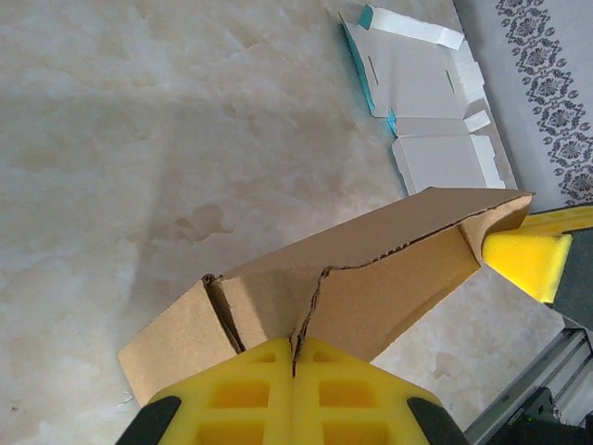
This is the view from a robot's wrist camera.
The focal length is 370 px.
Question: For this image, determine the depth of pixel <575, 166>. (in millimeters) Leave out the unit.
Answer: 623

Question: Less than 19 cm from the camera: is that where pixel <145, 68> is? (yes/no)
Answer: No

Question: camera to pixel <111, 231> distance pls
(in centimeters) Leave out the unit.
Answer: 24.2

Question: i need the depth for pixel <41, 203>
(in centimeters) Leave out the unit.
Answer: 22.3

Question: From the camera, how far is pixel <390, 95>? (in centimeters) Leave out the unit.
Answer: 47.2

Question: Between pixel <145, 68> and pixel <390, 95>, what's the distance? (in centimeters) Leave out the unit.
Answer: 31.1

